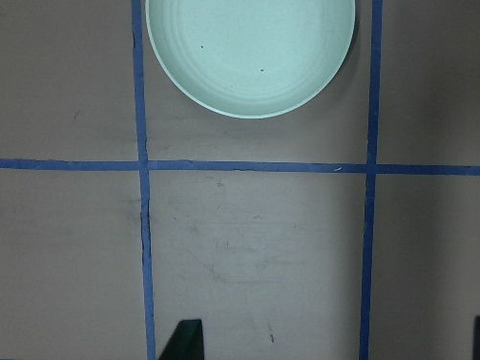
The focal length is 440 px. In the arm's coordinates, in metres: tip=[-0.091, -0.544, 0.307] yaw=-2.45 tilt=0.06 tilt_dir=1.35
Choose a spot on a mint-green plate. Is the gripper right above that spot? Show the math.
Mint-green plate: at (251, 17)
Spot straight below the gripper: (327, 181)
Gap right in the picture ≈ -0.075 m
Gap up in the picture ≈ 0.168 m
Picture right, in the arm's axes = (cos(yaw), sin(yaw)) = (cos(-2.45), sin(-2.45)) = (-0.770, -0.638)
Picture up, in the arm's axes = (-sin(yaw), cos(yaw)) = (0.638, -0.770)
Move = gap right × picture right + gap up × picture up = -0.075 × (-0.770, -0.638) + 0.168 × (0.638, -0.770) = (0.165, -0.082) m
Goal = tip + move = (-0.091, -0.544) + (0.165, -0.082) = (0.074, -0.626) m
Distance to move = √(0.165² + (-0.082)²) = 0.184 m
Lined up (within 0.02 m)? 0.184 ≥ 0.02, so no
